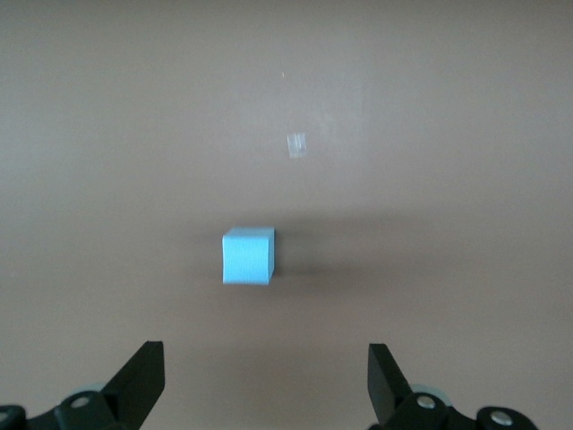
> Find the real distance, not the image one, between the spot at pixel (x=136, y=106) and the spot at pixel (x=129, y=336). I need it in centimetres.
34.8 centimetres
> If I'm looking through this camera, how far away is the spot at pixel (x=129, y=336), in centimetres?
54.0 centimetres
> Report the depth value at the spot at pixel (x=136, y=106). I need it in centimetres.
47.9 centimetres
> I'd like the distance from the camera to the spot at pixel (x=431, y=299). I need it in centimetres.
50.0 centimetres
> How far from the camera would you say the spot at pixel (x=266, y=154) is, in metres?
0.480 metres
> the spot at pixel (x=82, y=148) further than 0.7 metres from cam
No
